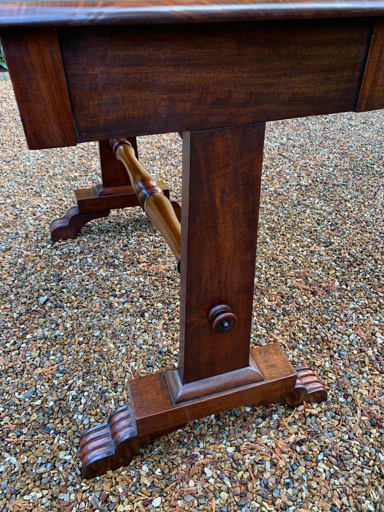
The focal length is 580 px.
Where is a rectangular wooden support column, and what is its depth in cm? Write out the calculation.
Location: (217, 246)
Opposite edges: (207, 377), (226, 129)
Span in the image = √((226 - 207)² + (377 - 129)²) = 249 px
Physical span ≈ 40.2 cm
Depth = focal length × physical span / span in the image = 580 × 40.2 / 249 = 93.6 cm
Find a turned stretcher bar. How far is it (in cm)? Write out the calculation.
Location: (149, 196)
Opposite edges: (116, 139), (179, 271)
Span in the image = √((179 - 116)² + (271 - 139)²) = 146 px
Physical span ≈ 34.4 cm
Depth = focal length × physical span / span in the image = 580 × 34.4 / 146 = 136.7 cm
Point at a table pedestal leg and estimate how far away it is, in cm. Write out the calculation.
Location: (208, 308)
Opposite edges: (126, 464), (249, 126)
Span in the image = √((249 - 126)² + (464 - 126)²) = 360 px
Physical span ≈ 63.8 cm
Depth = focal length × physical span / span in the image = 580 × 63.8 / 360 = 102.8 cm
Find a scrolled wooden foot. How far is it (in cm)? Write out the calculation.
Location: (109, 444)
Opposite edges: (82, 474), (133, 416)
Span in the image = √((133 - 82)² + (474 - 416)²) = 77 px
Physical span ≈ 14.4 cm
Depth = focal length × physical span / span in the image = 580 × 14.4 / 77 = 108.5 cm
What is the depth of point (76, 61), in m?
0.724
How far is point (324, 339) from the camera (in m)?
1.358
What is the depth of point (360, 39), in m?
0.814
